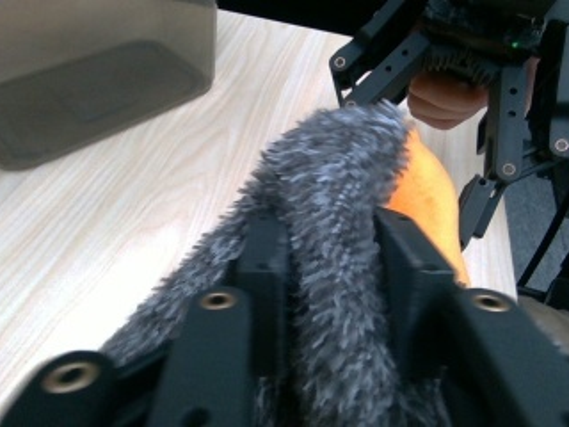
Question: Could you check which is nearer to the camera, the point at (x=73, y=54) or the point at (x=361, y=249)? Format: JSON
Answer: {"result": "point at (x=361, y=249)"}

Question: Say the depth of the point at (x=536, y=66). In m, please. No need to be exact. Format: JSON
Answer: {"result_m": 0.17}

Question: Using depth, how far is the point at (x=320, y=265) from the point at (x=141, y=322)? In m, please. No need to be exact. Format: JSON
Answer: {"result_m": 0.05}

